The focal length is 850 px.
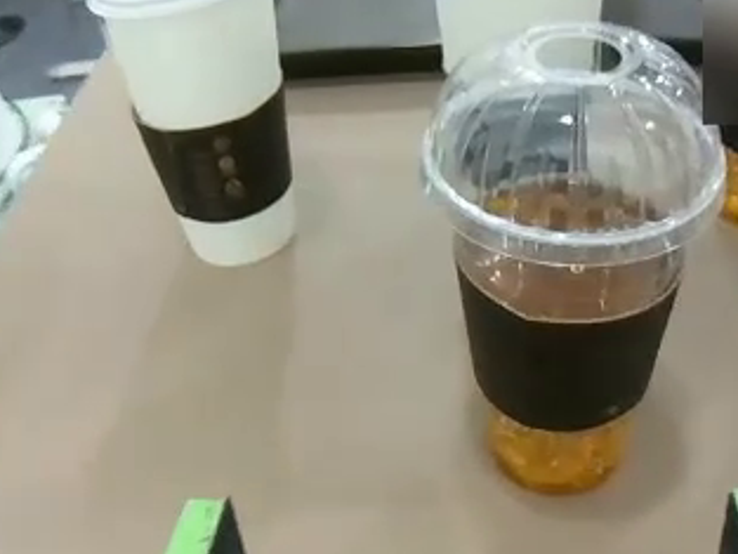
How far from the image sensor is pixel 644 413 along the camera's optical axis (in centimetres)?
34.8

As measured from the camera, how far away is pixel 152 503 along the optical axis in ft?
1.134

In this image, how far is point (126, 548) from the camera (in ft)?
1.084

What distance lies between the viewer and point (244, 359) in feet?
1.319

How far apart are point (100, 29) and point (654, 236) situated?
9.660ft

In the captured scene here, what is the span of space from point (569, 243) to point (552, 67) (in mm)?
65

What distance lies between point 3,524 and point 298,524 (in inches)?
5.32

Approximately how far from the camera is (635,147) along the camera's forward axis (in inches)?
8.72

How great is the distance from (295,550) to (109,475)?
0.096m

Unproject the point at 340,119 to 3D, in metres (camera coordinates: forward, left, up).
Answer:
(0.554, 0.020, 0.103)

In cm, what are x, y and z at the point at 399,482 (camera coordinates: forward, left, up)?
(34.0, -1.1, -8.3)

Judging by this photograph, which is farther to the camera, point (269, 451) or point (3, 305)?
point (3, 305)

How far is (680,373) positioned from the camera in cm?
36.1

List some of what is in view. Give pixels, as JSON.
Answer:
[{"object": "tipped clear cup", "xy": [564, 277]}]

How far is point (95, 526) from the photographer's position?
13.37 inches

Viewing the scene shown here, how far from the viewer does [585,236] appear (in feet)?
0.711

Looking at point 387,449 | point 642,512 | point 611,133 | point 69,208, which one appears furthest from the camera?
point 69,208

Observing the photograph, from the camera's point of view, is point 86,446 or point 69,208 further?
point 69,208
